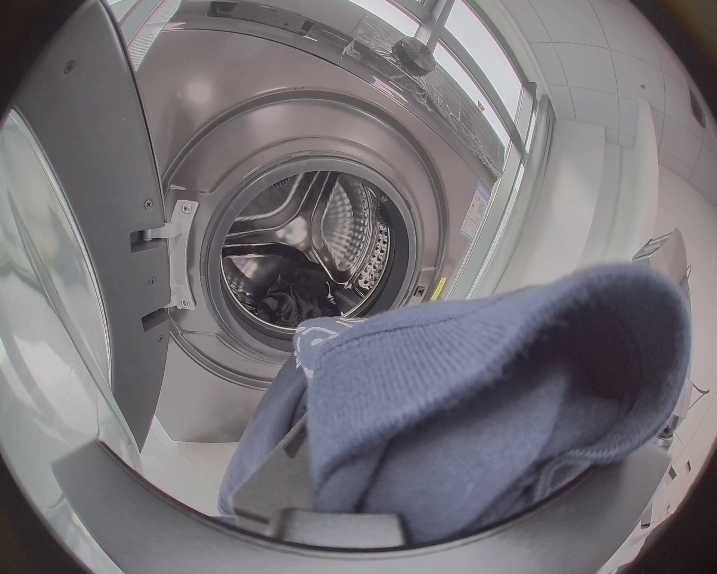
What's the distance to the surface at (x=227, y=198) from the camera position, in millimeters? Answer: 164 mm.
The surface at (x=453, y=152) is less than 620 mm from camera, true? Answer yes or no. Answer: Yes.
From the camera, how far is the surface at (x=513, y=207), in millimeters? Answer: 1642 mm.
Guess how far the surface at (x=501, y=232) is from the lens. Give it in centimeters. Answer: 174.7 cm.
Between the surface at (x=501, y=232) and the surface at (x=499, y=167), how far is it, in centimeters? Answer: 193.9 cm.
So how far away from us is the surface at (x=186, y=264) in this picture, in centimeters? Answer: 17.0 cm.
